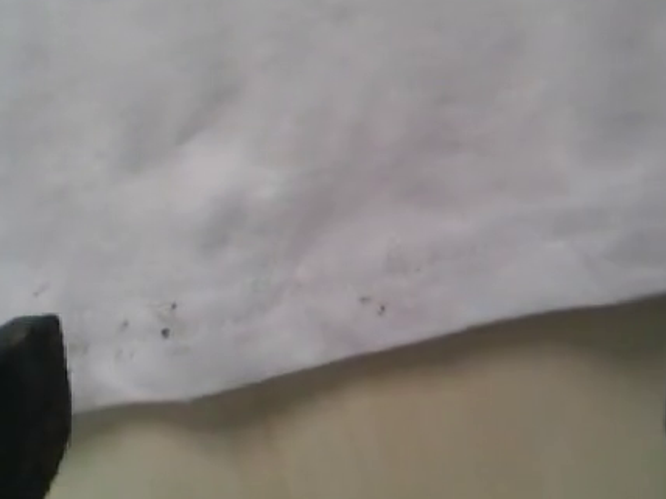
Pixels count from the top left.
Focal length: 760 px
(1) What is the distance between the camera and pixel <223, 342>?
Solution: 15.6 cm.
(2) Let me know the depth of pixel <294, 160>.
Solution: 14.4 cm.
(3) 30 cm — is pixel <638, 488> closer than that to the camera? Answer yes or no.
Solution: Yes.
